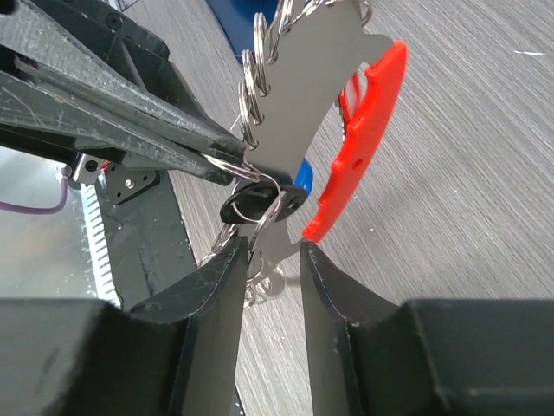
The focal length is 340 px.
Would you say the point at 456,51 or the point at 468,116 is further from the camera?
the point at 456,51

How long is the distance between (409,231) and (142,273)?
0.909ft

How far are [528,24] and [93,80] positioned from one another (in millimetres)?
378

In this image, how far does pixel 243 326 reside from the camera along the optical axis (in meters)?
0.32

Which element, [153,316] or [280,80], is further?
[280,80]

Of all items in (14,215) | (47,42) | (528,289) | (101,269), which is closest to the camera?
(47,42)

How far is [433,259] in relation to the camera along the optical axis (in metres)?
0.28

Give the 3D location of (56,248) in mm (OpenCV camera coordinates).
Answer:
(-280, 51, 424)

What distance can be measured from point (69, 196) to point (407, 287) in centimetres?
42.4

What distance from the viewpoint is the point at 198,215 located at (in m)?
0.37

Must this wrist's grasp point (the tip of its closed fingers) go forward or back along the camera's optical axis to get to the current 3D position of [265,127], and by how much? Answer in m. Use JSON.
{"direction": "back", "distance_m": 0.029}

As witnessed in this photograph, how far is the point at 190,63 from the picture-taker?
0.45 metres

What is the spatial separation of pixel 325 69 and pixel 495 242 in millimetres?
227

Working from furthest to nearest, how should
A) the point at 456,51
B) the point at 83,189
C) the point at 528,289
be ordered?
the point at 83,189, the point at 456,51, the point at 528,289

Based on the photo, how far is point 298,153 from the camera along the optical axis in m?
0.13

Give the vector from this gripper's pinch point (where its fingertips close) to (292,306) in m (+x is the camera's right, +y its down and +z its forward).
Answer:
(0.015, 0.071, 0.156)

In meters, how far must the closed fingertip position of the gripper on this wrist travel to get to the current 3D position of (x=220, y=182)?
0.05

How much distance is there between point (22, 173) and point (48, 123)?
493mm

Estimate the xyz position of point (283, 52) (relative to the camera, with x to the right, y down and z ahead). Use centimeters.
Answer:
(0.2, -5.1, 11.1)

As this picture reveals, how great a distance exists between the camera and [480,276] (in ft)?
0.86

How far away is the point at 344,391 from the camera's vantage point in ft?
0.21

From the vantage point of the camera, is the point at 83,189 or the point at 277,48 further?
the point at 83,189

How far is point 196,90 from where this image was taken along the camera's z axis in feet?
1.40

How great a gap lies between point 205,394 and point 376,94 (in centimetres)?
12.1

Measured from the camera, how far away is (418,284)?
0.28 metres

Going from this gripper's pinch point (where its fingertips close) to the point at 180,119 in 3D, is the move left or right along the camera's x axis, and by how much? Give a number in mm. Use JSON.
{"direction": "left", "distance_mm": 27}

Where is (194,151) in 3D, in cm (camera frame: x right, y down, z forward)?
(-2.7, -1.8, 10.7)
